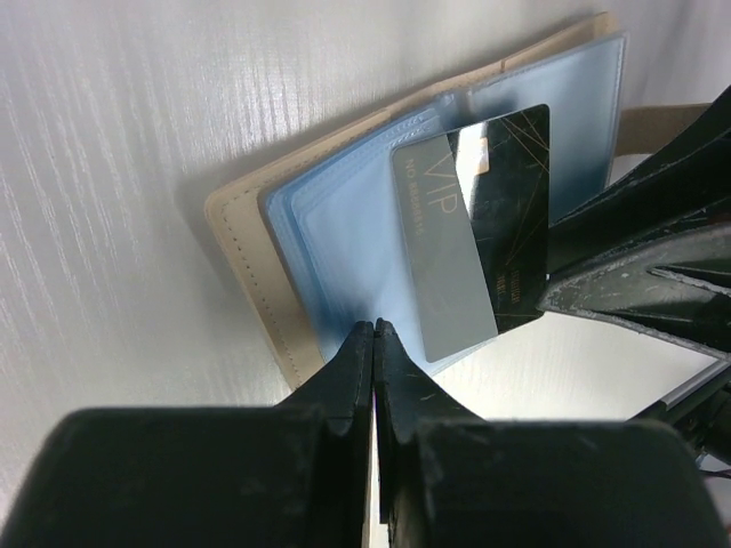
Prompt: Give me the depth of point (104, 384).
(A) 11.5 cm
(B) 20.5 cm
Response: A

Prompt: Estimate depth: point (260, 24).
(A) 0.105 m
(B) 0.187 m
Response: A

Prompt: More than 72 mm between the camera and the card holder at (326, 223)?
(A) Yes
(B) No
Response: A

